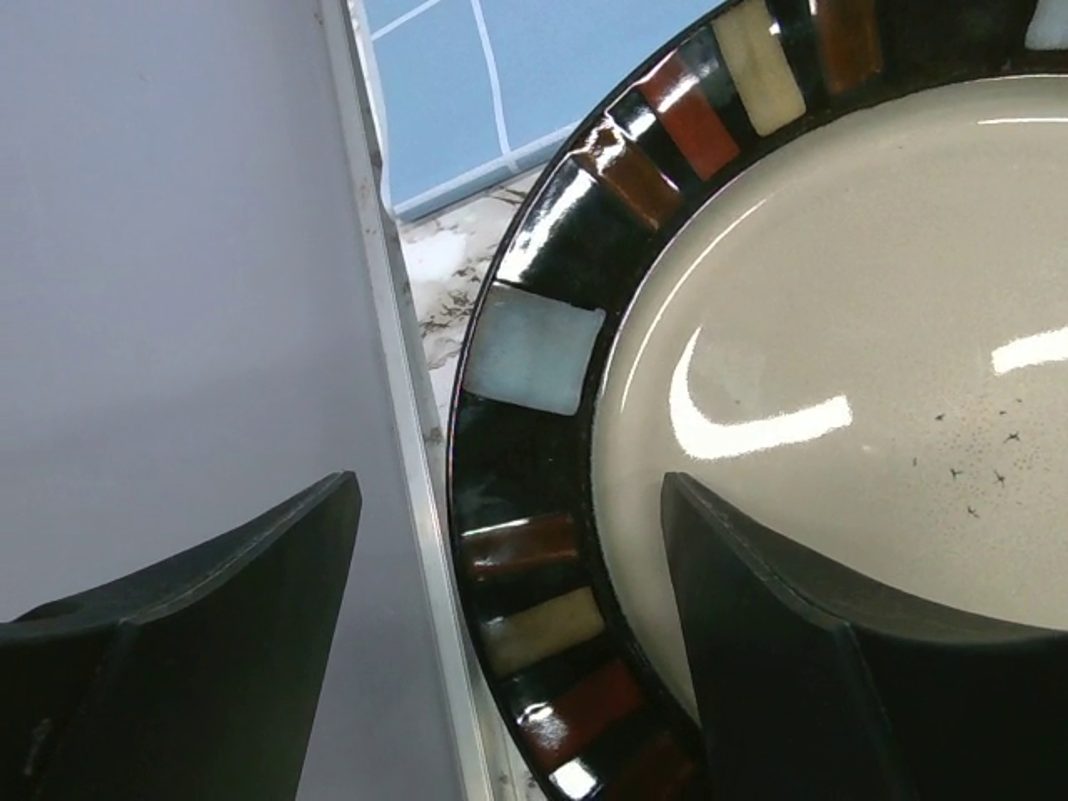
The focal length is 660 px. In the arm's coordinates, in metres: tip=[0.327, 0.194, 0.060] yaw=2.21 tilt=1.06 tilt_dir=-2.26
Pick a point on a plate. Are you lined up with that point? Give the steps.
Plate: at (776, 282)
Spot straight below the gripper: (510, 490)
Error right in the picture ≈ 0.058 m
Error up in the picture ≈ 0.046 m
Picture right, in the arm's axes = (cos(yaw), sin(yaw)) = (cos(2.21), sin(2.21)) = (-0.597, 0.803)
Picture up, in the arm's axes = (-sin(yaw), cos(yaw)) = (-0.803, -0.597)
Move = error right × picture right + error up × picture up = 0.058 × (-0.597, 0.803) + 0.046 × (-0.803, -0.597) = (-0.072, 0.019) m
Goal = tip + move = (0.327, 0.194) + (-0.072, 0.019) = (0.255, 0.213) m
Length of the move = √((-0.072)² + 0.019²) = 0.074 m
Lined up (within 0.02 m)? 0.074 ≥ 0.02, so no
